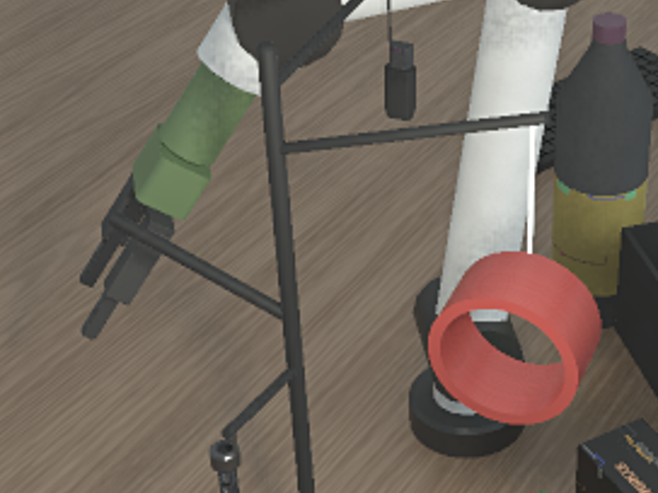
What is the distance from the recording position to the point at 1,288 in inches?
60.33

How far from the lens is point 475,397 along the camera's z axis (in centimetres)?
87.5

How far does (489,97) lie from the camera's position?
111.4 cm

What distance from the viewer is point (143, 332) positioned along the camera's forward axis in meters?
1.461
